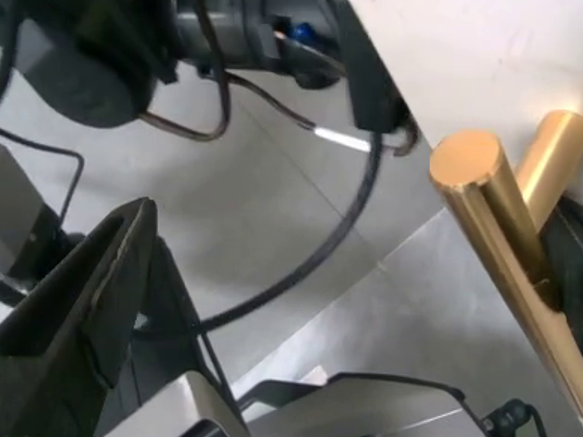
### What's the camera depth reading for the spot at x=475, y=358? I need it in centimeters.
74.7 centimeters

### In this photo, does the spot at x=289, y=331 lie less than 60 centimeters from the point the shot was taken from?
no

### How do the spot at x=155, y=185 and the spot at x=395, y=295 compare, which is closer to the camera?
the spot at x=155, y=185

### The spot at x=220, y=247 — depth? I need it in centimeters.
74.9 centimeters

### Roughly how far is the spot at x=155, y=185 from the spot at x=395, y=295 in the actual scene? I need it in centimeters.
47.2 centimeters

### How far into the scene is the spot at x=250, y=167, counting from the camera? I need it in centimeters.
66.9 centimeters

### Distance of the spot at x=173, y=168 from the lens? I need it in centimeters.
64.0 centimeters

